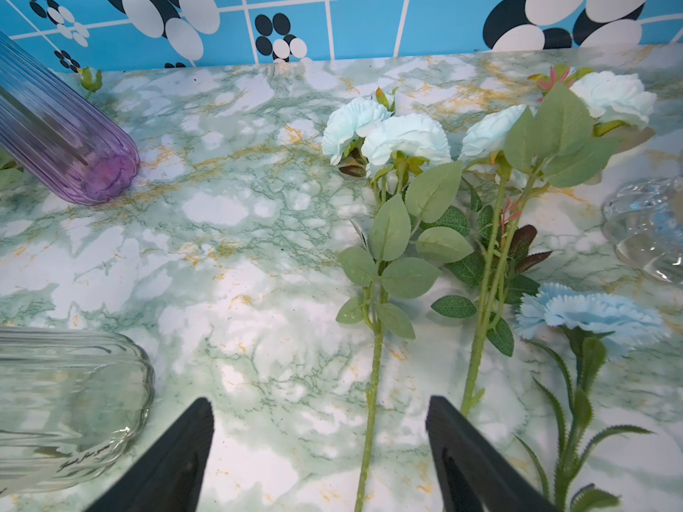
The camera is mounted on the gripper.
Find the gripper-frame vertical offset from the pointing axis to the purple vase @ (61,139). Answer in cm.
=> up: 5.1 cm
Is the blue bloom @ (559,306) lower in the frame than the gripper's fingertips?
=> no
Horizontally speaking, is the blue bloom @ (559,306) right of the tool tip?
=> yes
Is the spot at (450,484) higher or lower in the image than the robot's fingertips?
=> lower
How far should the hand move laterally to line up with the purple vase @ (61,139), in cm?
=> left: 26.5 cm
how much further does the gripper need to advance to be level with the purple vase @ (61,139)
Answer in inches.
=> 9.9 in
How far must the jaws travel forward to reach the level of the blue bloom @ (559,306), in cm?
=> 9.0 cm
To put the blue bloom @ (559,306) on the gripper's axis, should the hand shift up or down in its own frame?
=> down
